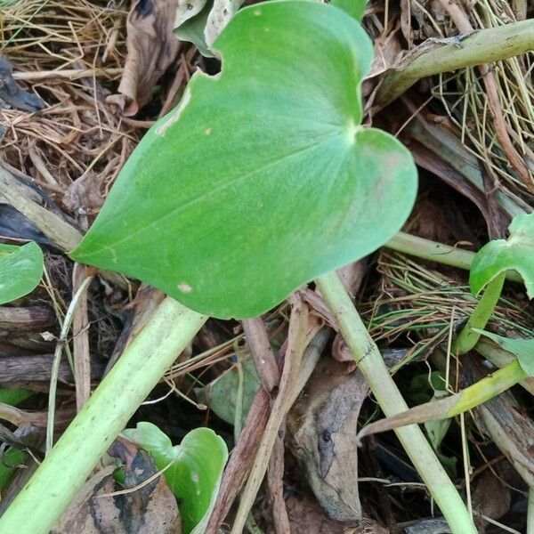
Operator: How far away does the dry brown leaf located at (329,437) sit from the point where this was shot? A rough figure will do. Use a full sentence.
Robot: The camera is separated from the dry brown leaf located at (329,437) by 41 cm.
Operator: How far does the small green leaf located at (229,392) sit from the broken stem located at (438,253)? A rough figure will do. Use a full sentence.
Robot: From the broken stem located at (438,253) to the small green leaf located at (229,392) it is 12 cm.
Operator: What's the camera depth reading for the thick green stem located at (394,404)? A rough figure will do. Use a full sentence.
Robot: The distance between the camera and the thick green stem located at (394,404) comes out to 39 cm.
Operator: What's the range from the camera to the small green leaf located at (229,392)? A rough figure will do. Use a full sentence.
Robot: Judging by eye, the small green leaf located at (229,392) is 44 cm from the camera.
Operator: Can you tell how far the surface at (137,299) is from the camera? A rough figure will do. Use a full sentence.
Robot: Measured from the camera, the surface at (137,299) is 42 cm away.
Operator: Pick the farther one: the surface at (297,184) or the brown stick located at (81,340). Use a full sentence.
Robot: Checking the surface at (297,184) against the brown stick located at (81,340), the farther from the camera turns out to be the brown stick located at (81,340).
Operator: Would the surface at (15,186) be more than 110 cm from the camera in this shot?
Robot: No.
